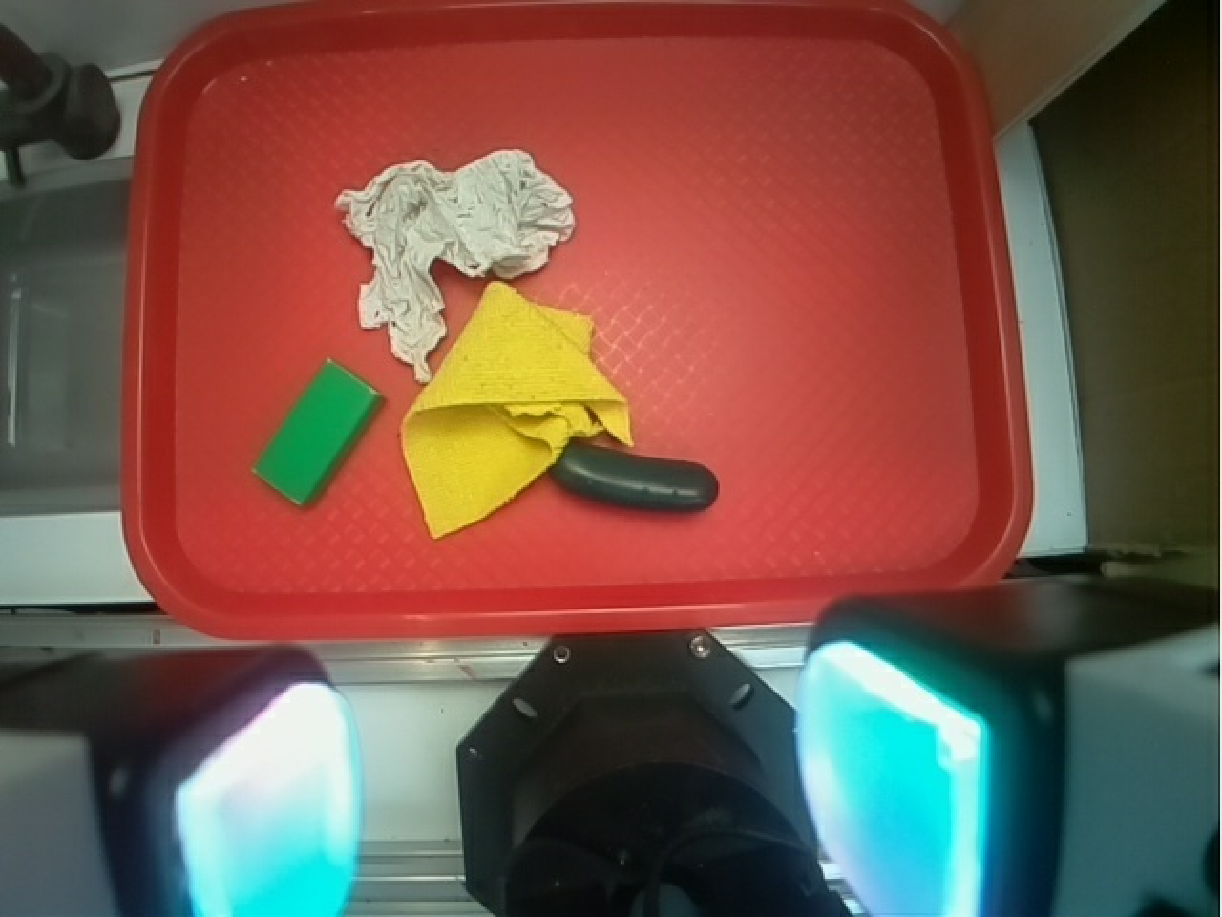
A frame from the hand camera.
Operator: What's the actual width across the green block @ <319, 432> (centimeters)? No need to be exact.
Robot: 3 cm
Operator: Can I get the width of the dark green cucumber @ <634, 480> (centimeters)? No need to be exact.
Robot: 2 cm
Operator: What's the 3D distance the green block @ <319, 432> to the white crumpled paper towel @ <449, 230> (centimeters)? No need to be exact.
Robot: 10 cm
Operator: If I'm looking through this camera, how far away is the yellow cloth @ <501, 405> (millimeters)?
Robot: 260 mm
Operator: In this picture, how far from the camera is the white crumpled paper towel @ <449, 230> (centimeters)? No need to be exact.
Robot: 27 cm
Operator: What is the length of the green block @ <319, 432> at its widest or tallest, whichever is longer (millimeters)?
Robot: 62 mm
